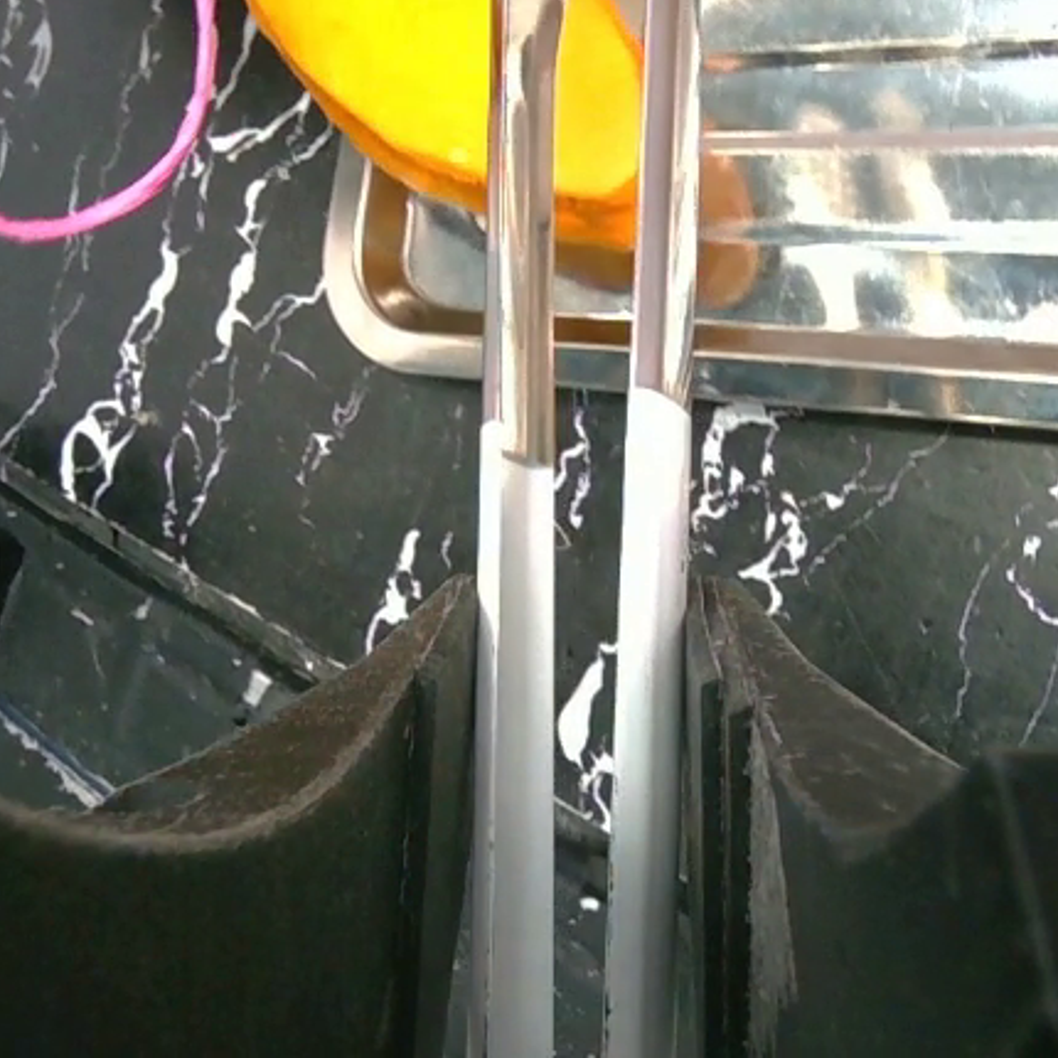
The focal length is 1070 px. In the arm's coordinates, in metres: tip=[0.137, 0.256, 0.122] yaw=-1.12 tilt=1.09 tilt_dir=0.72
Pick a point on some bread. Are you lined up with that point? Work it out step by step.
Bread: pixel (402, 28)
Going straight down, the gripper lands at: (812, 613)
Offset right in the picture ~ -0.075 m
Offset up in the picture ~ 0.134 m
Picture right, in the arm's axes = (cos(yaw), sin(yaw)) = (cos(-1.12), sin(-1.12)) = (0.436, -0.900)
Picture up, in the arm's axes = (-sin(yaw), cos(yaw)) = (0.900, 0.436)
Move = offset right * picture right + offset up * picture up = -0.075 * (0.436, -0.900) + 0.134 * (0.900, 0.436) = (0.088, 0.126) m
Goal = tip + move = (0.137, 0.256) + (0.088, 0.126) = (0.225, 0.382) m
Length of the move = sqrt(0.088**2 + 0.126**2) = 0.154 m
Lined up (within 0.02 m)? 0.154 >= 0.02, so no
